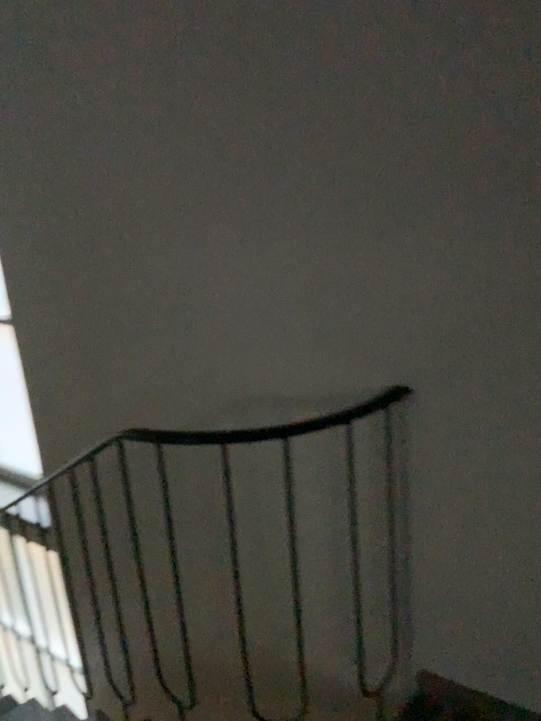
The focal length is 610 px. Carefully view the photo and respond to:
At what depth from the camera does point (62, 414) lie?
242cm

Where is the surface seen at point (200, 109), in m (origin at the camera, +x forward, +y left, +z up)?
(1.65, 0.19, 0.66)

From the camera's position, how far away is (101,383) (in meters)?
2.24

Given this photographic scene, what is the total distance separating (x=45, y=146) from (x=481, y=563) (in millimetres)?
1877

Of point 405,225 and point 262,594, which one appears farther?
point 262,594

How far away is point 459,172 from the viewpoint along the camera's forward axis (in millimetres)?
1300

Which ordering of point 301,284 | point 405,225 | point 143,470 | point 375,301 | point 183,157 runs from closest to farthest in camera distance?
point 405,225, point 375,301, point 301,284, point 183,157, point 143,470

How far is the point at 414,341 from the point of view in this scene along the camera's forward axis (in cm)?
147

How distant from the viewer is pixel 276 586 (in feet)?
6.49

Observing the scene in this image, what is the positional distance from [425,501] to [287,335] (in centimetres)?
57

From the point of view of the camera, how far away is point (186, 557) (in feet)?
7.03

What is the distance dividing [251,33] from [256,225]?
0.47m

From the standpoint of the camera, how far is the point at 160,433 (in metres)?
2.08

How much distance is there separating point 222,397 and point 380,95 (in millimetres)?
980

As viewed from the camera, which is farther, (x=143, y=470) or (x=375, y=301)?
(x=143, y=470)

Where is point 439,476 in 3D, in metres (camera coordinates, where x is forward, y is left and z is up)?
(1.53, -0.43, -0.31)

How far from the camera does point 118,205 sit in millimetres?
1938

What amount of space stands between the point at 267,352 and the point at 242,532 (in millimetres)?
648

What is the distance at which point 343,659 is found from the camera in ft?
6.24

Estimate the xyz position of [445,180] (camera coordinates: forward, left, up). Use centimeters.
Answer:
(132, -38, 38)

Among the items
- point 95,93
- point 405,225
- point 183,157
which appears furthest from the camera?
point 95,93

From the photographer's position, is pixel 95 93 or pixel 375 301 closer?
pixel 375 301

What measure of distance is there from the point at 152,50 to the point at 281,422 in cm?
111
